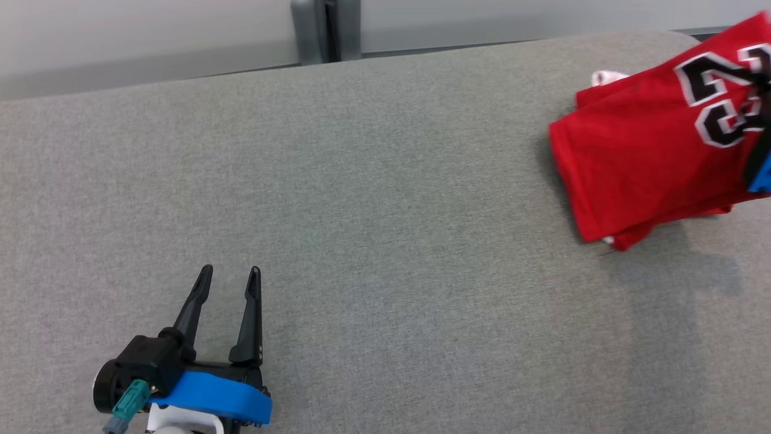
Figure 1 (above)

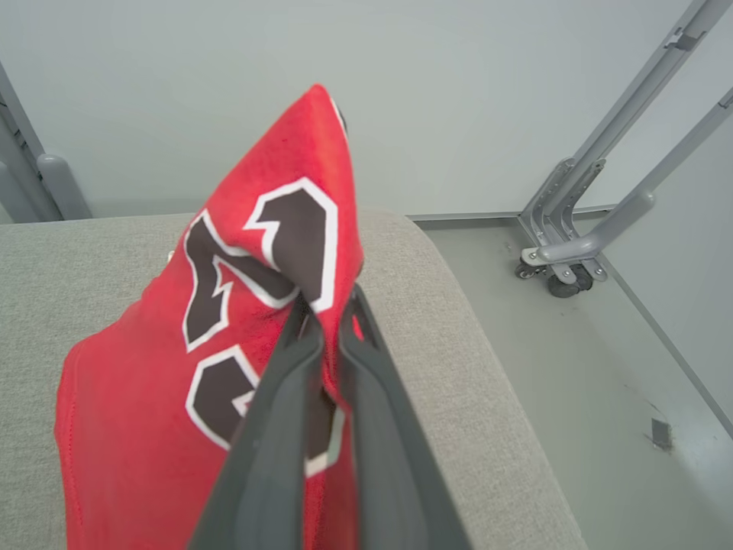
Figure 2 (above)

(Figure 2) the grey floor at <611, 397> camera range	27.1 inches
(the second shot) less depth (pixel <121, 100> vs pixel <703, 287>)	Pixel <121, 100>
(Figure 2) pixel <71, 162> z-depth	20.7 inches
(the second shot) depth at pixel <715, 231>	26.1 inches
